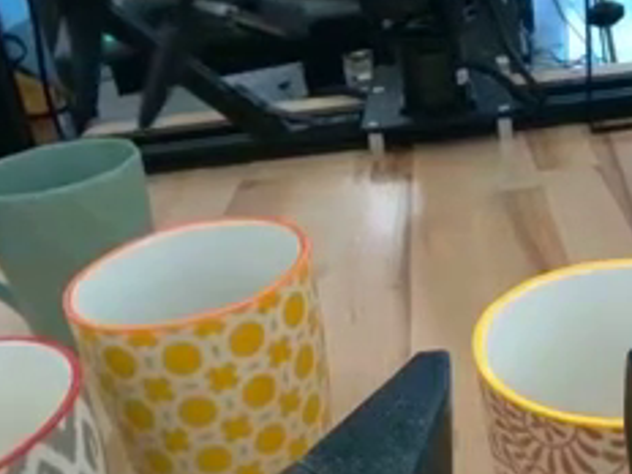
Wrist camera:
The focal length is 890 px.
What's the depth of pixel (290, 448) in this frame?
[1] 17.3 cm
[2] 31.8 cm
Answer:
2
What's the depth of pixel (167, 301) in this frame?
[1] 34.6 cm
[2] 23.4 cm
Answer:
1
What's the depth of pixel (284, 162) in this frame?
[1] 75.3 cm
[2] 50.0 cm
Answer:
1
